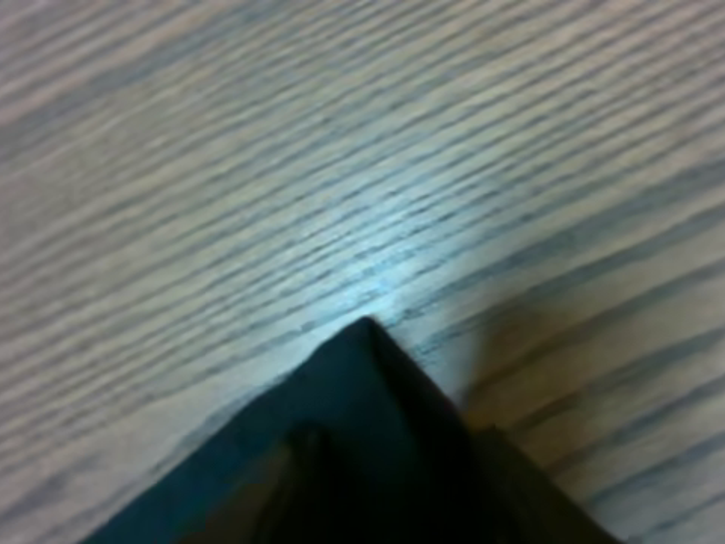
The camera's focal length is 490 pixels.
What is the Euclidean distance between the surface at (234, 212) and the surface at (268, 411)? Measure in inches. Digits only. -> 1.8
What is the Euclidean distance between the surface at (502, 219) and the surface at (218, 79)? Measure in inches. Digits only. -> 3.0
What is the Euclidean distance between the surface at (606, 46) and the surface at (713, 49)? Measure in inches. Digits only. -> 0.9
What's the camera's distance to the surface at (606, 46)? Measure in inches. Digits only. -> 4.1
